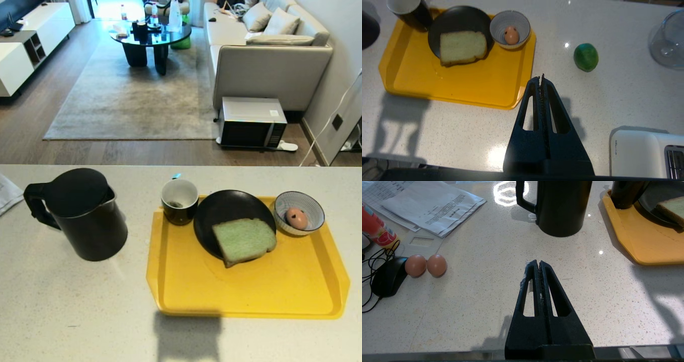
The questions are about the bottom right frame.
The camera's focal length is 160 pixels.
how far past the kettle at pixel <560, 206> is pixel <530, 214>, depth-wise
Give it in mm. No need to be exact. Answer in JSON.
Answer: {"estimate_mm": 131}
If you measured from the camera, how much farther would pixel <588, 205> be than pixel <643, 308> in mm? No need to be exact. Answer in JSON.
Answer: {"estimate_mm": 177}
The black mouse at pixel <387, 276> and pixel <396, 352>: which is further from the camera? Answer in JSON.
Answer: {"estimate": "black mouse at pixel <387, 276>"}
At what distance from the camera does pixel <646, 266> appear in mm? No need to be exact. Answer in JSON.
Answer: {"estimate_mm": 389}
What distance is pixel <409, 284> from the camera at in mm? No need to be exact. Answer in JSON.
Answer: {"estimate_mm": 405}
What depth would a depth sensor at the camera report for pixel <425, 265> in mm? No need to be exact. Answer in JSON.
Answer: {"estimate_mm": 410}
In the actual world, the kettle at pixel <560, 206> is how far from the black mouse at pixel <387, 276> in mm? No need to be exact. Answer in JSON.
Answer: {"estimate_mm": 447}
